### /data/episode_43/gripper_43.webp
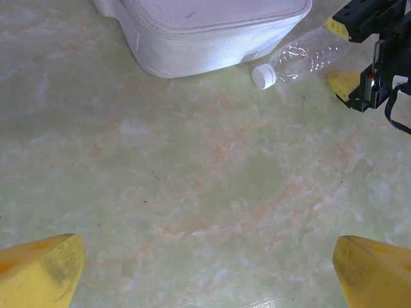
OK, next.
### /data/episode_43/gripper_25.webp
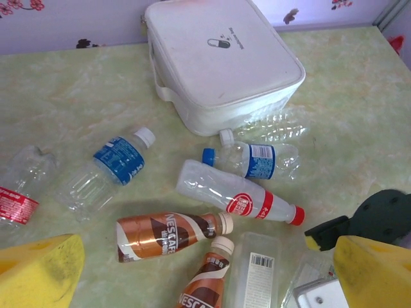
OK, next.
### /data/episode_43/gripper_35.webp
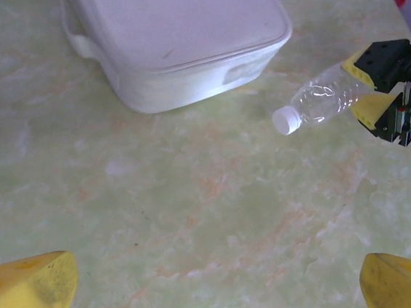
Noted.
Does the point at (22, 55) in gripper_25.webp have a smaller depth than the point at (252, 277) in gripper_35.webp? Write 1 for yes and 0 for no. 0
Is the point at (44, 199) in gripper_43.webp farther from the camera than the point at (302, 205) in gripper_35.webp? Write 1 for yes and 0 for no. 0
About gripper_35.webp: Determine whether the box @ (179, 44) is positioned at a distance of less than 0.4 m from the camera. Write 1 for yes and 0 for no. 1
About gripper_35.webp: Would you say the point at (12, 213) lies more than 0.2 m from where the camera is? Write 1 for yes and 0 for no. 1
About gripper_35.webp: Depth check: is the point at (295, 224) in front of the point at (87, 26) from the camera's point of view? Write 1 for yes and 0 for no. 0
